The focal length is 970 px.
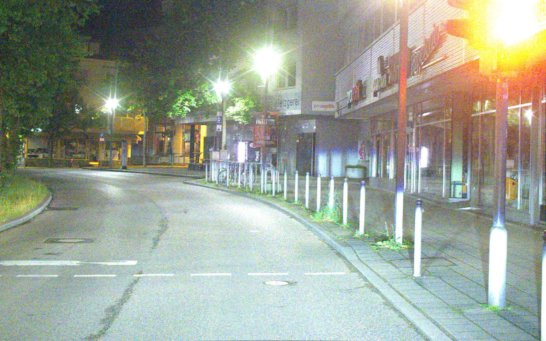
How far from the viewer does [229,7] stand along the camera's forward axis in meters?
49.1

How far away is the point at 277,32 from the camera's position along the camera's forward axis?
54.5m

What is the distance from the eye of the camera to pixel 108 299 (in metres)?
10.1

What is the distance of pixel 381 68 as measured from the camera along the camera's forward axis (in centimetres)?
3152

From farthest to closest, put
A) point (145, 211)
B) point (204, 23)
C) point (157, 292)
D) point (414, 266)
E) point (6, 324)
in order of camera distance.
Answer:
1. point (204, 23)
2. point (145, 211)
3. point (414, 266)
4. point (157, 292)
5. point (6, 324)

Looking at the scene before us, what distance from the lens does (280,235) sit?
1768 centimetres

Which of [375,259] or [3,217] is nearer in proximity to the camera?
[375,259]

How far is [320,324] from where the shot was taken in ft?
28.9

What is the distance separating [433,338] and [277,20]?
43246mm

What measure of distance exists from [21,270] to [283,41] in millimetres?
39039

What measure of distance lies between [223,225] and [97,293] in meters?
9.37

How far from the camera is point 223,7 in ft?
161

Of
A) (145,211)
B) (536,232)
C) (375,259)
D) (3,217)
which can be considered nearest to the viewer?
(375,259)

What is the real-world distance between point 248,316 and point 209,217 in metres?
13.3

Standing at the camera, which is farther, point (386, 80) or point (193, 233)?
point (386, 80)

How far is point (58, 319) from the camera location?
896 cm

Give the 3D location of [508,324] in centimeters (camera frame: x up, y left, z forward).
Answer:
(-134, -203, 836)

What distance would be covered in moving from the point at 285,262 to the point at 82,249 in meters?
3.58

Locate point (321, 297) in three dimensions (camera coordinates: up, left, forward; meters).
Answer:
(-1.37, -0.53, 10.33)

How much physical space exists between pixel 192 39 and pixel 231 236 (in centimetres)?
3462

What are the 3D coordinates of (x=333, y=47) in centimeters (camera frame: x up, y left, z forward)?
(620, -326, 5101)

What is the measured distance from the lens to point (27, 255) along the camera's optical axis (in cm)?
1426

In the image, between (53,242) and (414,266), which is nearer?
(414,266)
